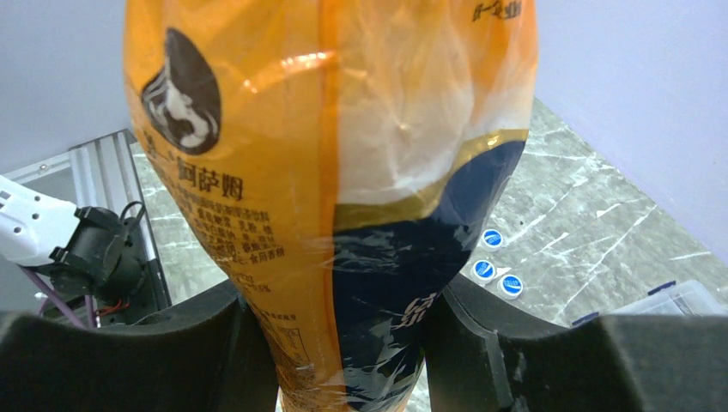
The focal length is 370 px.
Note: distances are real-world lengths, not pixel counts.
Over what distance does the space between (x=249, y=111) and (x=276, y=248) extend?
0.074ft

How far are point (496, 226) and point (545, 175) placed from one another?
0.136 meters

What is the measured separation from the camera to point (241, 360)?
87mm

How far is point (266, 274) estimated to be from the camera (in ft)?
0.215

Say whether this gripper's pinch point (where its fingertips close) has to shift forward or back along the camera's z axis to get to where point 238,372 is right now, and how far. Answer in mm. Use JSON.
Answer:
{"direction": "back", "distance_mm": 64}

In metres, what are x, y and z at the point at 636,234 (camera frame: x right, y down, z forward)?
(0.398, 0.046, 0.552)

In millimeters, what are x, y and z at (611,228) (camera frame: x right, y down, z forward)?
(364, 37, 559)

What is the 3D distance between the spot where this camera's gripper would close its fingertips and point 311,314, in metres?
0.077

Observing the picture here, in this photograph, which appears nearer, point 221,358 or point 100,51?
point 221,358

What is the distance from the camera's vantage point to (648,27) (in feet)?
1.633

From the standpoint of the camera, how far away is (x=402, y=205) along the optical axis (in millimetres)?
58

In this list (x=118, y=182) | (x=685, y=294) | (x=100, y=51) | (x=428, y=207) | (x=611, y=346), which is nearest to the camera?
(x=611, y=346)

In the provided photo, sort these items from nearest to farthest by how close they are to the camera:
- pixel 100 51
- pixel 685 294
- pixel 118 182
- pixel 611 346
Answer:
pixel 611 346 < pixel 685 294 < pixel 100 51 < pixel 118 182

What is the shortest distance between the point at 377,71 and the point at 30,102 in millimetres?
743

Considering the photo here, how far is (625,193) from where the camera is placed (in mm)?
593

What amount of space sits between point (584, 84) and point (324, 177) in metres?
0.697

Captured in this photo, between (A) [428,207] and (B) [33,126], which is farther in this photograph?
(B) [33,126]

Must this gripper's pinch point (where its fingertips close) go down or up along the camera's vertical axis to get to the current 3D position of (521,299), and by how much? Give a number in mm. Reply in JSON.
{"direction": "down", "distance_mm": 110}

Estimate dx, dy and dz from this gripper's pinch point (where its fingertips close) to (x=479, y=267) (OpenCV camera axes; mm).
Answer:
(156, 69, 367)

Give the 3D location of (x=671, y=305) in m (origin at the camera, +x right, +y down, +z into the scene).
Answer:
(0.372, 0.125, 0.455)

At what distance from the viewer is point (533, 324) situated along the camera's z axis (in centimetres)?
7.0

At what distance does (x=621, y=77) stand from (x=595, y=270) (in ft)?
0.964

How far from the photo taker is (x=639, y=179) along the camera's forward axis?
59.4 cm

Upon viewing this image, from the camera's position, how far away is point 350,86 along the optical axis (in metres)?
0.049

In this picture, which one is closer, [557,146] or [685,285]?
[685,285]

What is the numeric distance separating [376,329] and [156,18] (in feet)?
0.219

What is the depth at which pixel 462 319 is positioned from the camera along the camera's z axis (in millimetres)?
77
